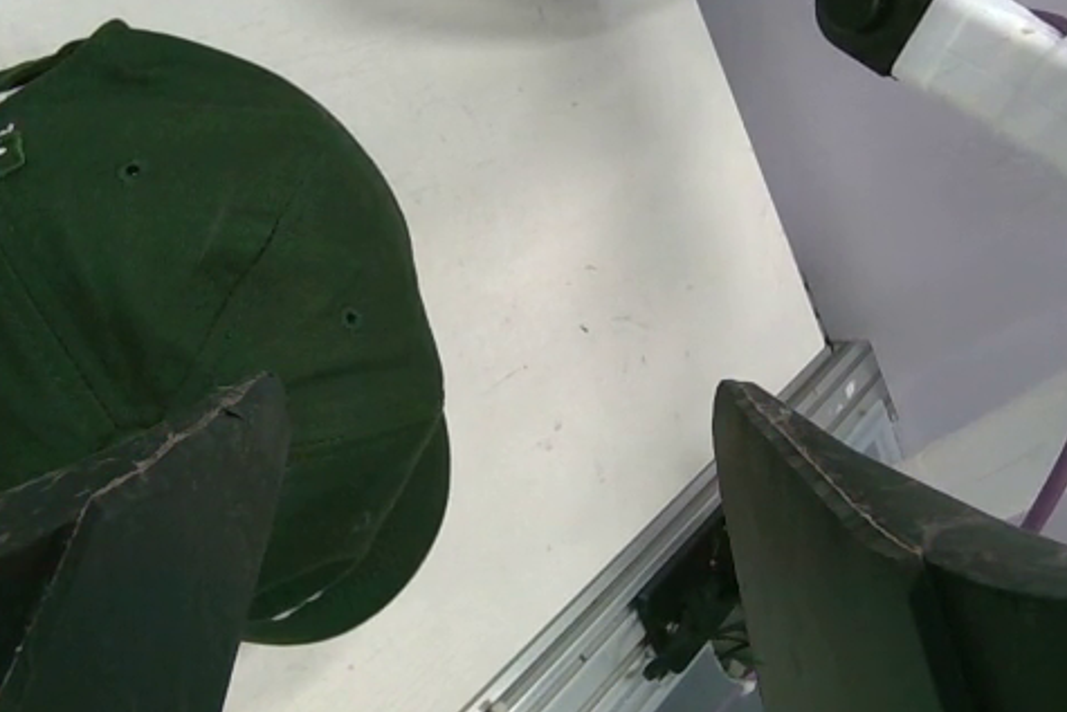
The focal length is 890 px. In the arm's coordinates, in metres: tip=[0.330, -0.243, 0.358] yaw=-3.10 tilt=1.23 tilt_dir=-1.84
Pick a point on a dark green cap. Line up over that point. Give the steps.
Dark green cap: at (149, 230)
Spot straight below the gripper: (33, 464)
Error right in the picture ~ -0.030 m (as if seen from straight overhead; perspective puts the point's pixel right of the landing spot)
Error up in the picture ~ 0.048 m
Picture right, in the arm's axes = (cos(yaw), sin(yaw)) = (cos(-3.10), sin(-3.10)) = (-0.999, -0.042)
Picture up, in the arm's axes = (-sin(yaw), cos(yaw)) = (0.042, -0.999)
Move = error right * picture right + error up * picture up = -0.030 * (-0.999, -0.042) + 0.048 * (0.042, -0.999) = (0.032, -0.047) m
Target = tip + move = (0.330, -0.243) + (0.032, -0.047) = (0.362, -0.290) m
Length of the move = sqrt(0.032**2 + (-0.047)**2) = 0.057 m
Lined up before the move (within 0.02 m)? 0.057 >= 0.02, so no
